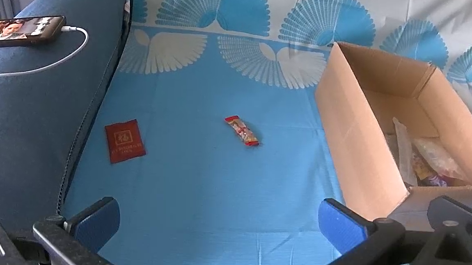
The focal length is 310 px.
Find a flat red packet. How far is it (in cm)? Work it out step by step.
Position in the image: (124, 140)
Opposite edges: (107, 145), (141, 136)
Size in the image = sqrt((141 - 107)^2 + (145 - 136)^2) = 35 px
Actual size: about 5.9 cm
Distance = focal length * actual size / size in the image = 310 * 5.9 / 35 = 52.3 cm
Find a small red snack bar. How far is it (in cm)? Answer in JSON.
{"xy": [241, 131], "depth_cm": 53.5}
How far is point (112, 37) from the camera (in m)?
0.588
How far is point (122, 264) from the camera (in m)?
0.350
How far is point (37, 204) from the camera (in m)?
0.305
